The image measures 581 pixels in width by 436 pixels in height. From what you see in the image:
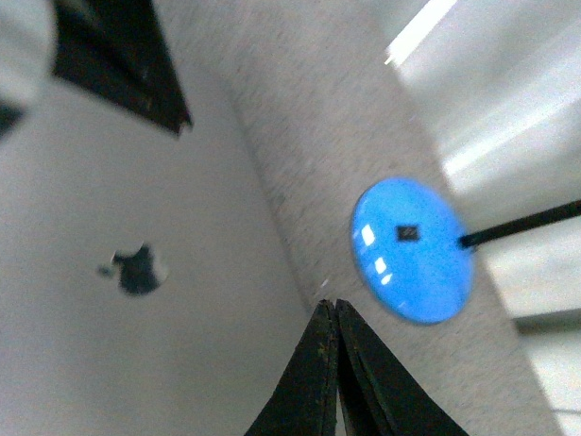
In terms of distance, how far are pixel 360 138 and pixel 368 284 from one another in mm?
152

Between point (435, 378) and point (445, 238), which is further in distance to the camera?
point (445, 238)

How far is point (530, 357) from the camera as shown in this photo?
38.1 centimetres

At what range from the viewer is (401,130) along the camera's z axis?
41.6 cm

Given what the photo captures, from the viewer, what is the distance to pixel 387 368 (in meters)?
0.072

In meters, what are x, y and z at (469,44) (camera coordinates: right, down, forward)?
(0.193, -0.186, 0.402)

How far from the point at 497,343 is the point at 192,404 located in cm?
30.3

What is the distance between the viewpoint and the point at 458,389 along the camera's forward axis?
1.052ft

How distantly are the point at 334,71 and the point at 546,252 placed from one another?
27.6 cm

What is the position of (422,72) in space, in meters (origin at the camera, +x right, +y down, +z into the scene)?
(0.157, -0.173, 0.445)

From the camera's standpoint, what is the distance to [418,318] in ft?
1.041

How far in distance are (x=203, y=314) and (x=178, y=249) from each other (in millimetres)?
44

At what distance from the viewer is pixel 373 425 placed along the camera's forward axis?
0.066 metres

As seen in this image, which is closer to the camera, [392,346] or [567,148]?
[392,346]

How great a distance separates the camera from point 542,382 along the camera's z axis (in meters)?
0.372

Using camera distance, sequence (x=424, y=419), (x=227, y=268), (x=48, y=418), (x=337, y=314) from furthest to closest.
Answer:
(x=227, y=268)
(x=48, y=418)
(x=337, y=314)
(x=424, y=419)

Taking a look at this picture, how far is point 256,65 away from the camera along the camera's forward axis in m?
0.347

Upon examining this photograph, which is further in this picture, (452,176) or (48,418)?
(452,176)

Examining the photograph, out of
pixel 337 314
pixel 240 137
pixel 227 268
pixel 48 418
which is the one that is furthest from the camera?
pixel 240 137

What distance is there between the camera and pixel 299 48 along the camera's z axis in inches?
15.17

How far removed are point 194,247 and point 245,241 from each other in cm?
3.7

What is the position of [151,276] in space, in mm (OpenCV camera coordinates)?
(-83, 36, 225)

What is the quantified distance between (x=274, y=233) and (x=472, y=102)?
0.315 m
